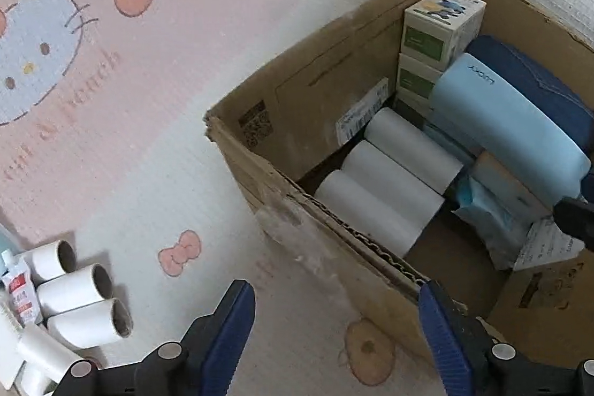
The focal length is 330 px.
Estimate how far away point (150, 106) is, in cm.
37.7
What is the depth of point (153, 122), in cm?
37.2
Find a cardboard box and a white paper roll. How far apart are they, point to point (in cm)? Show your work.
Cardboard box: at (442, 23), depth ≈ 23.4 cm
White paper roll: at (391, 134), depth ≈ 30.6 cm
Difference across the image ≈ 9.0 cm
Depth difference = 30.6 − 23.4 = 7.2 cm
Distance = √(difference across the image² + depth difference²) = √(9.0² + 7.2²) = 11.5 cm
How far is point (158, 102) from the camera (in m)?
0.380
